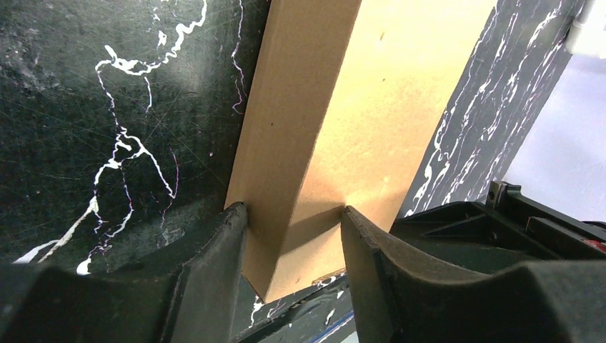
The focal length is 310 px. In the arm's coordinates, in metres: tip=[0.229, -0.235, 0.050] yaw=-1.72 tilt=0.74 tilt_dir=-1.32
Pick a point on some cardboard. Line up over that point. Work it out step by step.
Cardboard: at (362, 58)
Spot straight below the gripper: (292, 211)
Gap right in the image ≈ 0.024 m
Gap up in the image ≈ 0.070 m
Image right, in the arm's axes = (cos(yaw), sin(yaw)) = (cos(-1.72), sin(-1.72)) = (-0.149, -0.989)
Image up, in the arm's axes = (-sin(yaw), cos(yaw)) = (0.989, -0.149)
Move = gap right × image right + gap up × image up = 0.024 × (-0.149, -0.989) + 0.070 × (0.989, -0.149) = (0.066, -0.034) m
New position = tip + move = (0.229, -0.235) + (0.066, -0.034) = (0.295, -0.269) m
Length of the move = √(0.066² + (-0.034)²) = 0.074 m
Lined up already (within 0.02 m)? 0.074 ≥ 0.02, so no
